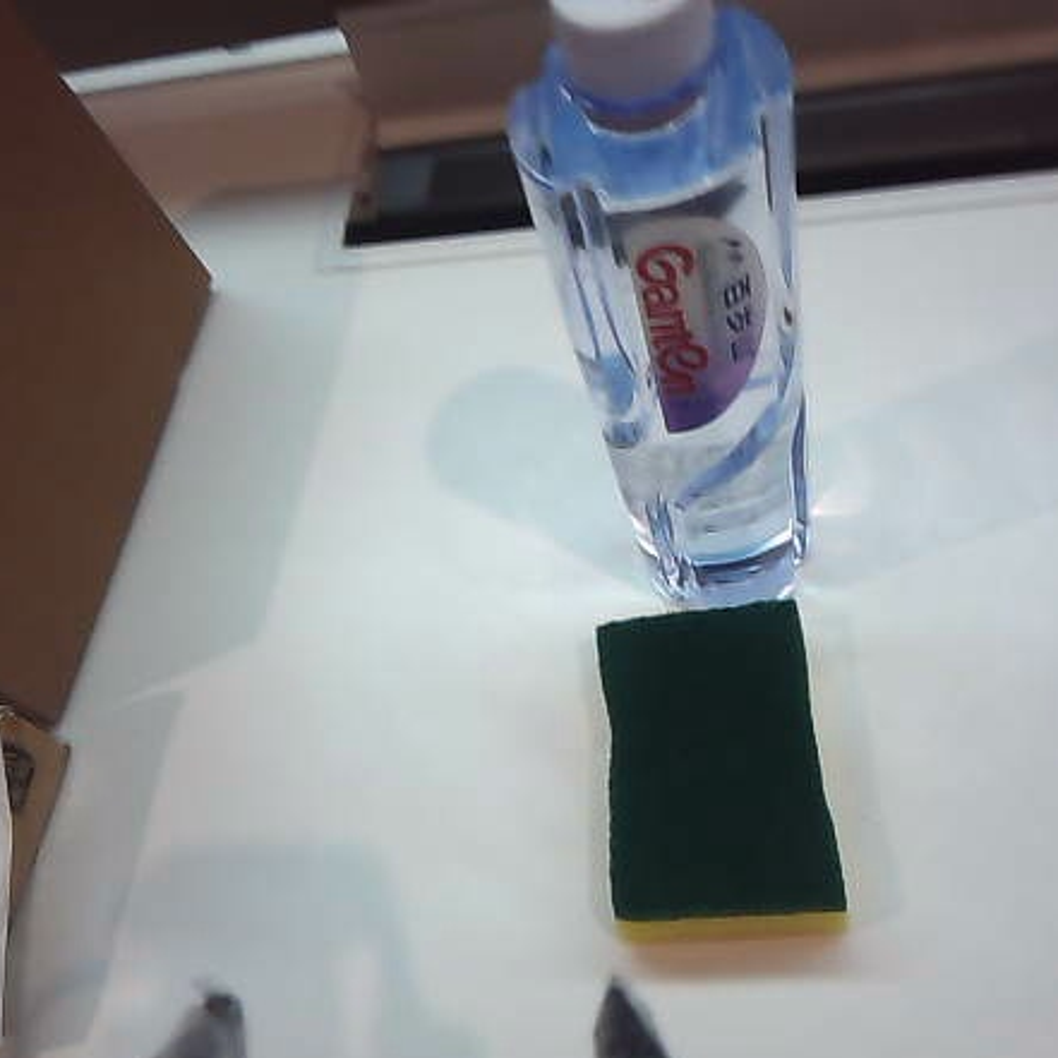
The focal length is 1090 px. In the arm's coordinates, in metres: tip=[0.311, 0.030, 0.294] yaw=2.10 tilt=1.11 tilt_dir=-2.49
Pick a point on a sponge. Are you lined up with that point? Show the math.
Sponge: at (718, 764)
Spot straight below the gripper: below the picture
Offset right in the picture ≈ 0.010 m
Offset up in the picture ≈ 0.111 m
Picture right, in the arm's axes = (cos(yaw), sin(yaw)) = (cos(2.10), sin(2.10)) = (-0.505, 0.863)
Picture up, in the arm's axes = (-sin(yaw), cos(yaw)) = (-0.863, -0.505)
Move = offset right · picture right + offset up · picture up = 0.010 · (-0.505, 0.863) + 0.111 · (-0.863, -0.505) = (-0.101, -0.047) m
New position = tip + move = (0.311, 0.030) + (-0.101, -0.047) = (0.210, -0.017) m
Distance to move = √((-0.101)² + (-0.047)²) = 0.111 m
Lined up (within 0.02 m)? 0.111 ≥ 0.02, so no
